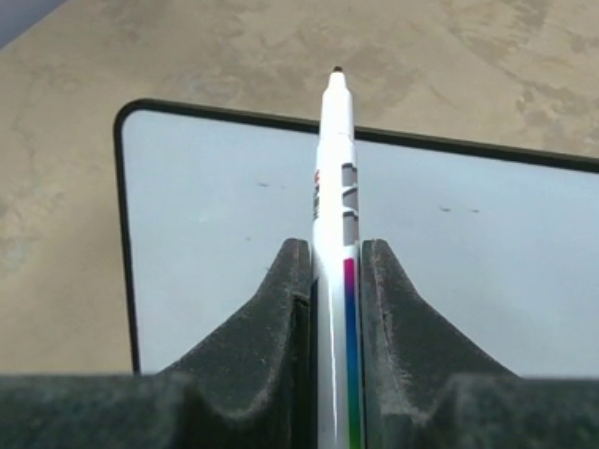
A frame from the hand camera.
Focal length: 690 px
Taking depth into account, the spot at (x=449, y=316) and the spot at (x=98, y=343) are 28cm apart.
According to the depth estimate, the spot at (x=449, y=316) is 32cm from the camera.
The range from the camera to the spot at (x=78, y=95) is 65cm.
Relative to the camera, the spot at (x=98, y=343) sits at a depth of 50cm.
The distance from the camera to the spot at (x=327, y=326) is 10cm.
